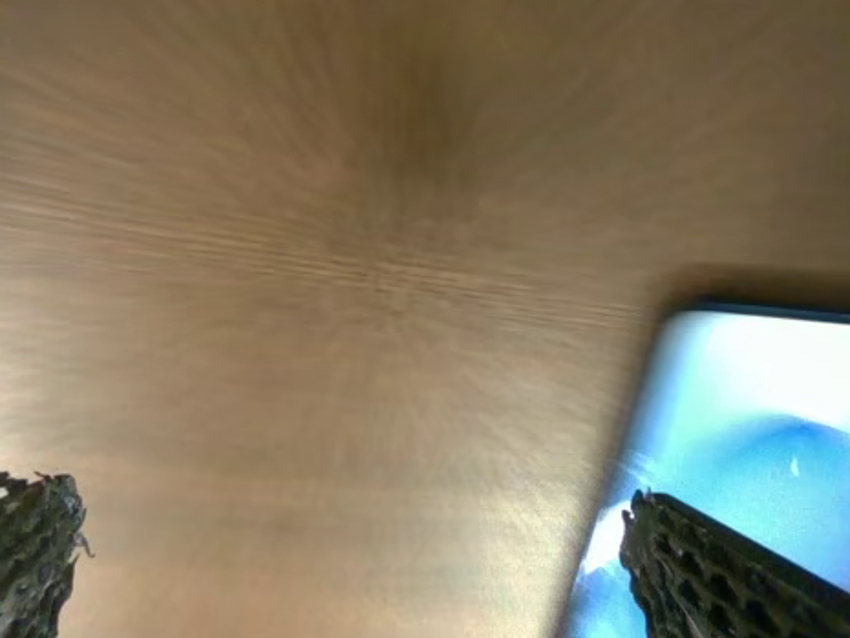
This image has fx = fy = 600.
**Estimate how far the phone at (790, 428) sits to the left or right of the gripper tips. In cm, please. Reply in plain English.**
The off-center distance of the phone at (790, 428) from the gripper centerline is 11 cm right.

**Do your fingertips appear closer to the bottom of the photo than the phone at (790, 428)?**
Yes.

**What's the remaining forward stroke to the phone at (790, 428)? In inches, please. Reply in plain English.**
Along the tool axis, the phone at (790, 428) sits beyond the tool tip by 2 in.

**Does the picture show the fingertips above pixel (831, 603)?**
Yes.

